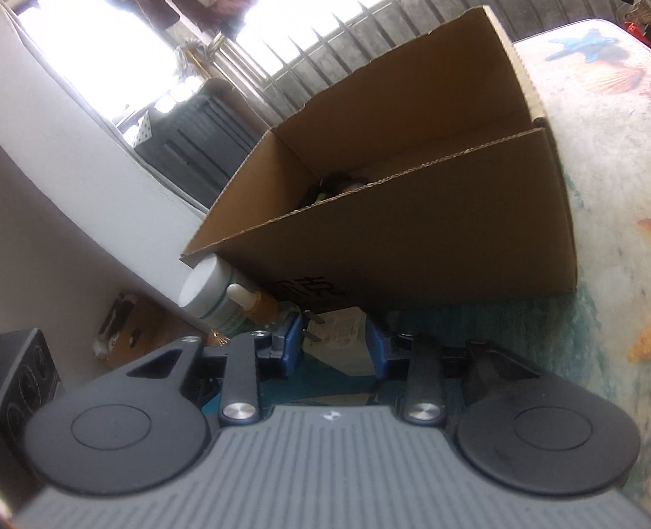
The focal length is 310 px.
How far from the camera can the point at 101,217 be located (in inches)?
31.43

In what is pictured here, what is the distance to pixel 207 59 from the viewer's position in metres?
1.784

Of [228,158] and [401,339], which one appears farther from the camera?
[228,158]

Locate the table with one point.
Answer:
[601,165]

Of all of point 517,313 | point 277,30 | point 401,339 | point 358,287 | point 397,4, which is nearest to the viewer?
point 401,339

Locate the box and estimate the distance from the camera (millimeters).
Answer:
[332, 186], 449 millimeters

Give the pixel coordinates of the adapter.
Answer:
(340, 324)

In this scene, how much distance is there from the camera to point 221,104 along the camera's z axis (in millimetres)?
1238

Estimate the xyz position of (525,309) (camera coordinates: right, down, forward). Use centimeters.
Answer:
(12.9, 2.9, 17.0)

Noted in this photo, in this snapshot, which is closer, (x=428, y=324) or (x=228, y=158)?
(x=428, y=324)

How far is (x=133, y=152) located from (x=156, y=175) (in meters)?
0.128

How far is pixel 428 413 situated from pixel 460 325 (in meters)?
0.154

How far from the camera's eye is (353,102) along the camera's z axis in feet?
1.113

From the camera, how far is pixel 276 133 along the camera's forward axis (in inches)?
16.79

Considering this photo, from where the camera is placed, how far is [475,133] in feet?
0.986

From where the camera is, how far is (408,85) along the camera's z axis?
29.5cm

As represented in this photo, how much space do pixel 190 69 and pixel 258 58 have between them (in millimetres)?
513

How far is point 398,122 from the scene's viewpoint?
341mm

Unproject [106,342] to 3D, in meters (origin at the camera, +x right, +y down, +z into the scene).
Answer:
(-0.904, 0.324, 1.024)

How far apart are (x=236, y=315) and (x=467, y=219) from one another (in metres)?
0.189
